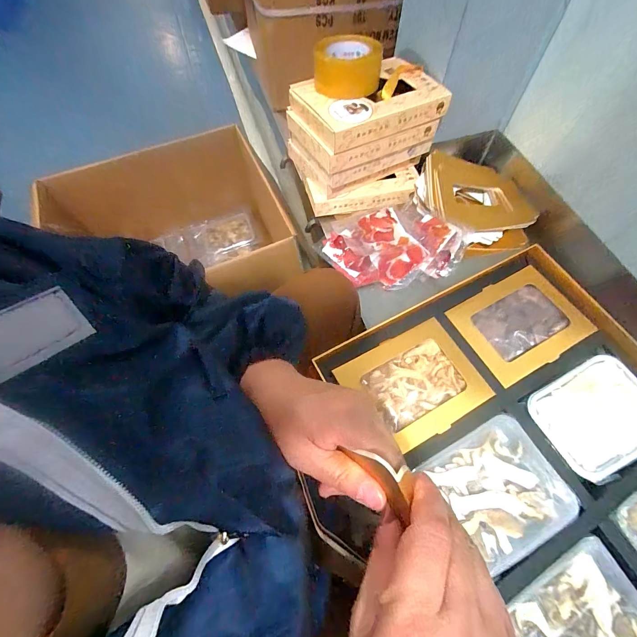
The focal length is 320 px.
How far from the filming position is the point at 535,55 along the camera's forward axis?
62.3 centimetres

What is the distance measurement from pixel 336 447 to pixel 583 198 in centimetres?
80.7

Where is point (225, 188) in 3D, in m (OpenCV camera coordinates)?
(-0.308, -0.431, 1.058)

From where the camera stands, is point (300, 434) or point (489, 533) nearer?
point (300, 434)

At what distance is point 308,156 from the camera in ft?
2.162

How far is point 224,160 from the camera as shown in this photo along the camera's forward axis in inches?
37.67

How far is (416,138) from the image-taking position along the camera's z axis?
0.642 metres

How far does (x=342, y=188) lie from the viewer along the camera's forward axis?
2.192 feet

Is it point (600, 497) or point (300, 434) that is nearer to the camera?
point (300, 434)

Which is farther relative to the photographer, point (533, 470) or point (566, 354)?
point (566, 354)

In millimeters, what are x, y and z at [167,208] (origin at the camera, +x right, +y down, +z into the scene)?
(-541, -394, 1142)

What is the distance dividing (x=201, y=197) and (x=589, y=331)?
1.106m

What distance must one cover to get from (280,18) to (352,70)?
35.5cm

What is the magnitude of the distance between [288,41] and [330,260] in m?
0.670

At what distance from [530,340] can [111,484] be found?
1.668 feet

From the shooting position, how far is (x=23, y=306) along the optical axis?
0.133 meters

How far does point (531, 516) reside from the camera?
1.167ft

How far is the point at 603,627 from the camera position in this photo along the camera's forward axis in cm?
31.9

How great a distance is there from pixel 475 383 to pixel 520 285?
0.600 feet

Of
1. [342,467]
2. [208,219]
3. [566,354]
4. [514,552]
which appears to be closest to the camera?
[342,467]

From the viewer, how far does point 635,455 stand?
0.390 m

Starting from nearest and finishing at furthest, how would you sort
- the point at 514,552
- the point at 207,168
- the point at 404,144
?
the point at 514,552 < the point at 404,144 < the point at 207,168

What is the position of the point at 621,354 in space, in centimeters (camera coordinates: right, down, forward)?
(42.0, 4.9, 43.8)
